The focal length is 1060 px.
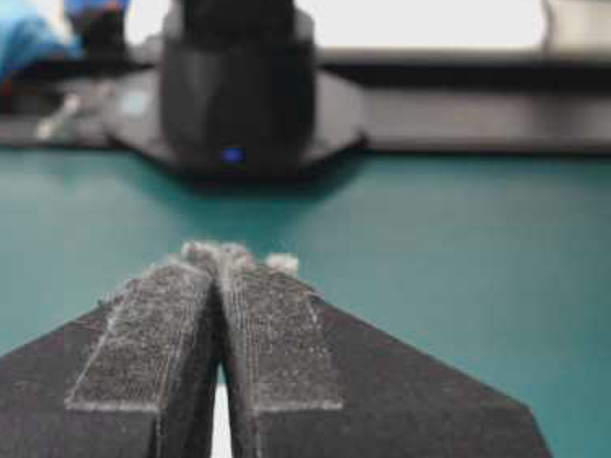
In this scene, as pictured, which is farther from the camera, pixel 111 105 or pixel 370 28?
pixel 370 28

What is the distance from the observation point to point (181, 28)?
771 mm

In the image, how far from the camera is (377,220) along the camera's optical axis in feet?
2.517

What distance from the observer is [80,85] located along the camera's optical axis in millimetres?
921

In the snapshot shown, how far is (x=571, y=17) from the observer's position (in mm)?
1225

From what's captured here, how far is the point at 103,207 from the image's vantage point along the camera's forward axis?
757 millimetres

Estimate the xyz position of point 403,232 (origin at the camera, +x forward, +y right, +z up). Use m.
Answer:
(0.755, 0.069, -0.002)

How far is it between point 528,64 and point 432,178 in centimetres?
21.6

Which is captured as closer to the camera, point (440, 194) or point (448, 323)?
point (448, 323)

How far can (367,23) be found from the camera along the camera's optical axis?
115.1 cm

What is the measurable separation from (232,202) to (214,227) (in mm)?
39

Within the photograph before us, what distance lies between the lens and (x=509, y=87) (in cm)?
98.2

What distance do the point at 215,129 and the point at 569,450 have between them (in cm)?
36.3

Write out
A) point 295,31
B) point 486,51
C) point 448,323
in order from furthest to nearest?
point 486,51, point 295,31, point 448,323

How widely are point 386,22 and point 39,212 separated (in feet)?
1.766

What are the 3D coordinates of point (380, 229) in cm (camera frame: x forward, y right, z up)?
(75.5, 5.3, 0.0)

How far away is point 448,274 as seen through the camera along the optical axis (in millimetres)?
709

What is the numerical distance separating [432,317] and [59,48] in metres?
0.457

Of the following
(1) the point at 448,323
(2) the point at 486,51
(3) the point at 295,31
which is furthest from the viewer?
(2) the point at 486,51

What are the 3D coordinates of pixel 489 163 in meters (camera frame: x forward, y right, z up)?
(0.860, 0.147, 0.052)

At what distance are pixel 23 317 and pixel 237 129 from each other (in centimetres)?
23.8

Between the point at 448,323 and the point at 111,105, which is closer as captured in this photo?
the point at 448,323

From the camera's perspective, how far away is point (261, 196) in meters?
0.788
